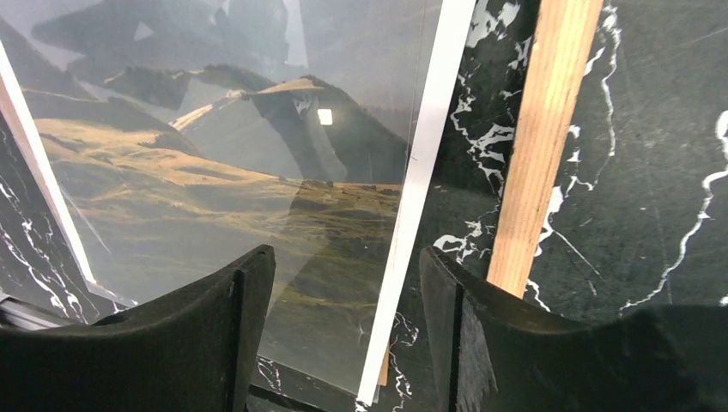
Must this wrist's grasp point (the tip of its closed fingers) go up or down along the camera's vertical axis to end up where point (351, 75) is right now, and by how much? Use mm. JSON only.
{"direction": "up", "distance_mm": 78}

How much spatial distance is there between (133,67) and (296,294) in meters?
0.172

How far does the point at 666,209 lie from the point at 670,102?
4.5cm

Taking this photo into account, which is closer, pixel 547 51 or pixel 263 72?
pixel 547 51

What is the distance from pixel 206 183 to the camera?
9.33 inches

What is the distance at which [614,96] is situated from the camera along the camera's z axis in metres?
0.139

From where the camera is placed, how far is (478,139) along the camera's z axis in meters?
0.166

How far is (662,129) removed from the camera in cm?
13.9

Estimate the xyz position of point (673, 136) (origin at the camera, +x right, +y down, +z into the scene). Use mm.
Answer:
(117, -28, 139)

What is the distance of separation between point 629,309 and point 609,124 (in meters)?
0.097

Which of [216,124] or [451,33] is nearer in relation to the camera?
[451,33]

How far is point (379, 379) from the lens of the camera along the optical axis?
281 mm

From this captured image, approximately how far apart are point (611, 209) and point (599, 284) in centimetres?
4.2

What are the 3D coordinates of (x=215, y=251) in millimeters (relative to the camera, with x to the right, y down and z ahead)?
(-109, 30, 270)

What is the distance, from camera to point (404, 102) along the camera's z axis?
16.5 centimetres

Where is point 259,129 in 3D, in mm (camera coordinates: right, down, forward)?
(-56, -43, 200)

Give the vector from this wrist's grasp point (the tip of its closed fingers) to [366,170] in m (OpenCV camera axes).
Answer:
(0.009, -0.038, 0.040)

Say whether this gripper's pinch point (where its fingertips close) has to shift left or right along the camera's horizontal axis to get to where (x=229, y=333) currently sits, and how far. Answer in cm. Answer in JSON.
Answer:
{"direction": "left", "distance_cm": 2.8}

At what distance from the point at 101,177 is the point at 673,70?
0.337 meters

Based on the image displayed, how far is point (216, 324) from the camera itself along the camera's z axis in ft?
0.299

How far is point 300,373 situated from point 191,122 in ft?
0.736

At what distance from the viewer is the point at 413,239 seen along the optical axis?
20.4cm

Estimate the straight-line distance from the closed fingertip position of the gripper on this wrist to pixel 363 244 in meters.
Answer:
0.068

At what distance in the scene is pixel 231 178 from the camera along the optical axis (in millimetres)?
227

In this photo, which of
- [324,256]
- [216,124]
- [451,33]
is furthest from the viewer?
[324,256]

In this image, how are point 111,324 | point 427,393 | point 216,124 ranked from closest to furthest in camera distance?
point 111,324 → point 216,124 → point 427,393
